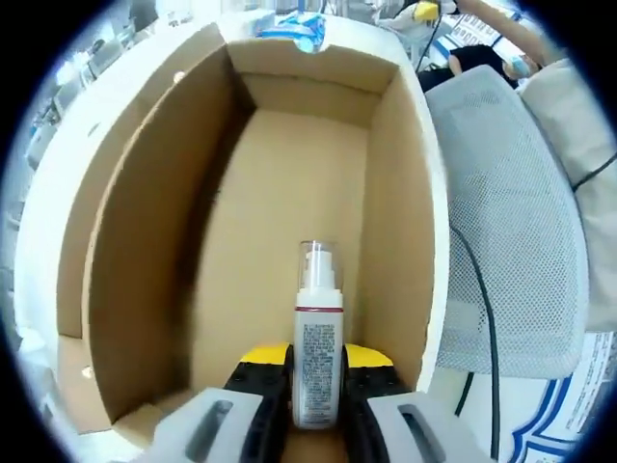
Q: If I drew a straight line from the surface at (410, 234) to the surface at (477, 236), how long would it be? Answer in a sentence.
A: The 3D distance between the surface at (410, 234) and the surface at (477, 236) comes to 17.1 cm.
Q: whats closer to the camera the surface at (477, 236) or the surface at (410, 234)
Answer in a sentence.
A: The surface at (477, 236) and the surface at (410, 234) differ in depth, and the closer of them is the surface at (410, 234).
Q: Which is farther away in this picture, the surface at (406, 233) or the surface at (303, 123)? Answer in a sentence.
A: In this photo, of the surface at (406, 233) and the surface at (303, 123), the more distant one is the surface at (303, 123).
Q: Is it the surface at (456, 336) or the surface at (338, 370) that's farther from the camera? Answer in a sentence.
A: Of the pair the surface at (456, 336) and the surface at (338, 370), the one farther out is the surface at (456, 336).
